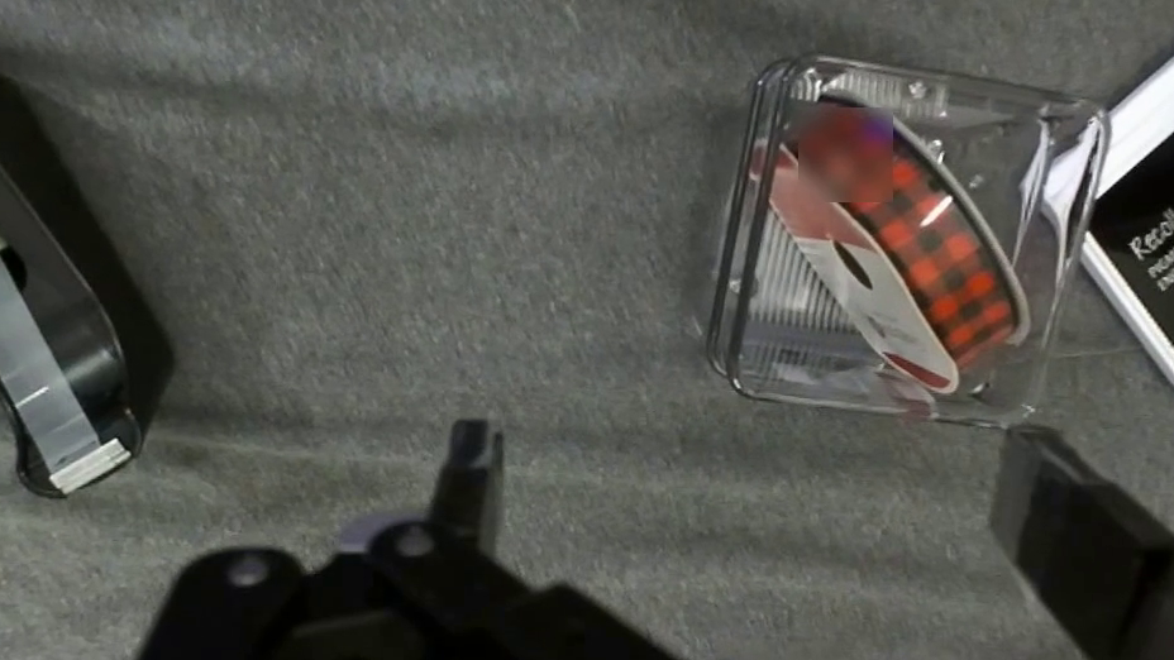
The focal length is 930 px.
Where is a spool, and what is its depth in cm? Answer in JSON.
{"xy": [934, 259], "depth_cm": 25.2}
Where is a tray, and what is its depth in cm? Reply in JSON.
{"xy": [788, 310], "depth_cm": 29.9}
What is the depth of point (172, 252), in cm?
34.7
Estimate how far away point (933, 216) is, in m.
0.251
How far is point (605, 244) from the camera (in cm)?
36.6
